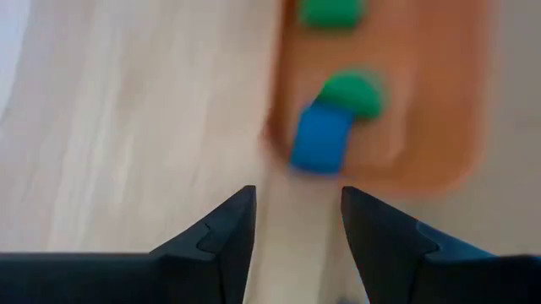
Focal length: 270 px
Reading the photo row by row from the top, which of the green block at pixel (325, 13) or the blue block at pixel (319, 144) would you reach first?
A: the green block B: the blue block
A
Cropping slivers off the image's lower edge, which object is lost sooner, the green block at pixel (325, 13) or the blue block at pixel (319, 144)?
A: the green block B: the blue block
B
